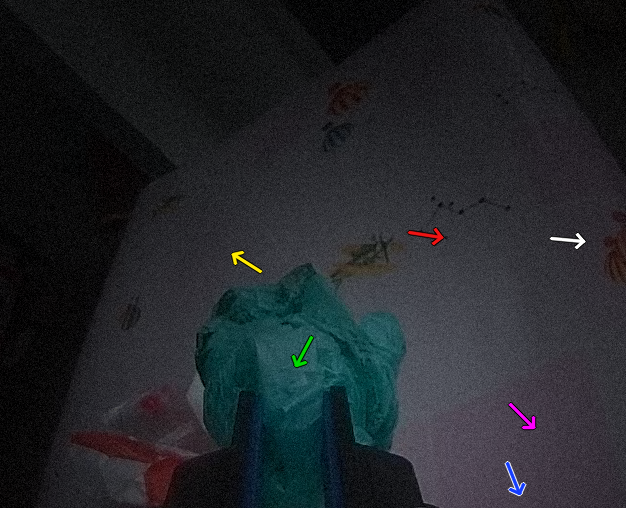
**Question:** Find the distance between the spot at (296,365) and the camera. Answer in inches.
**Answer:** I'd say 4.5 inches.

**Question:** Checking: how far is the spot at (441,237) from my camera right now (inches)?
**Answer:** Around 15.0 inches.

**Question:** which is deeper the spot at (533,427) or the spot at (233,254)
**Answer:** The spot at (233,254) sits farther back.

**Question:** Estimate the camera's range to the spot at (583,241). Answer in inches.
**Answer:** Approximately 11.8 inches.

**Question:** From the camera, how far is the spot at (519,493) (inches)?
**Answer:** The spot at (519,493) sits about 9.2 inches away.

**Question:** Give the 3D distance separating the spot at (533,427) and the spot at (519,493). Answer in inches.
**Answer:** About 1.3 inches, straight-line.

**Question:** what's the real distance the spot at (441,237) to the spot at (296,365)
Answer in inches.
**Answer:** About 11.1 inches.

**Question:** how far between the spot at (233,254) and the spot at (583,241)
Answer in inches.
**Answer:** About 13.7 inches apart.

